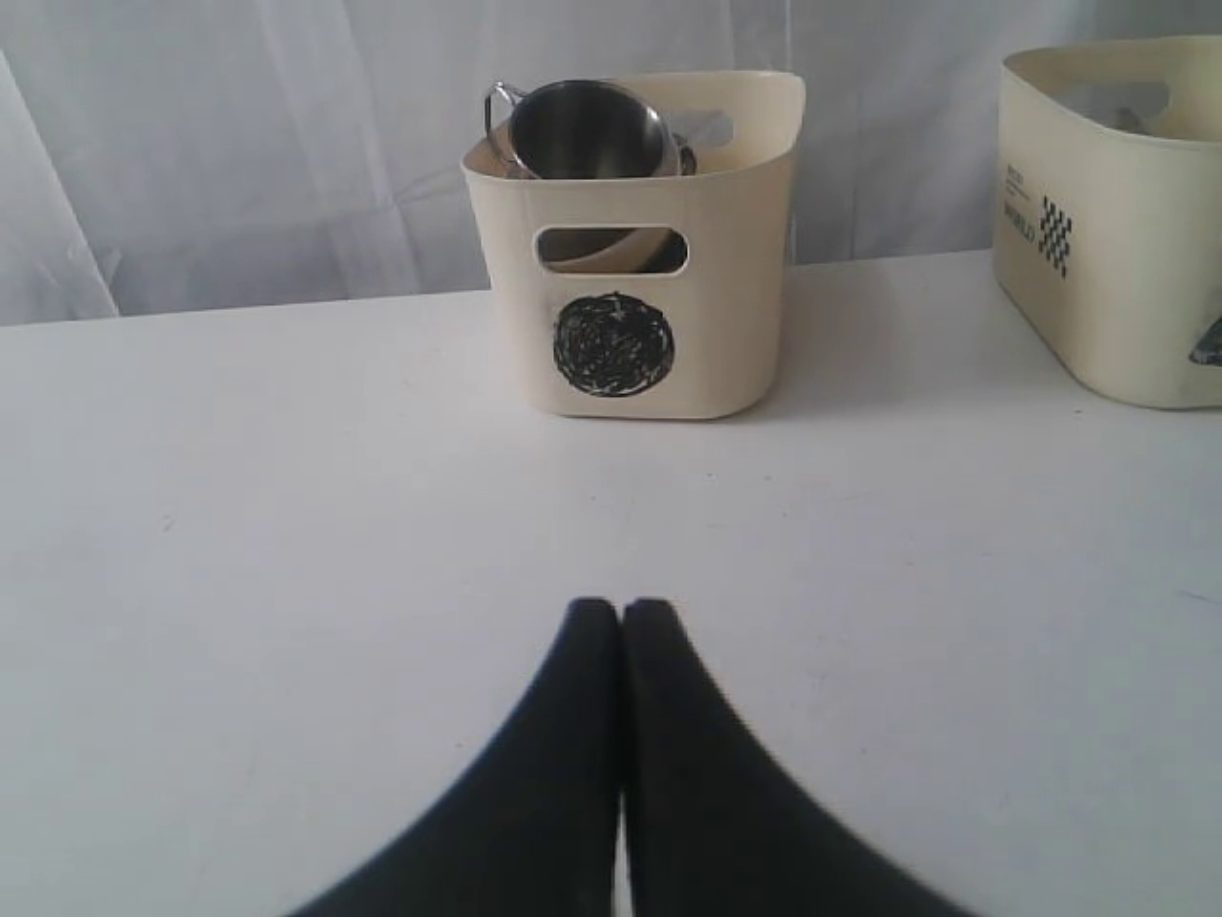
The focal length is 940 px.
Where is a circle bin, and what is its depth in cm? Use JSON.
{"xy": [676, 344], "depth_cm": 49.3}
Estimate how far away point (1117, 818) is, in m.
0.294
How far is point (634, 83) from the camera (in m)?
0.657
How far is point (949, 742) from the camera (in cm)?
32.5
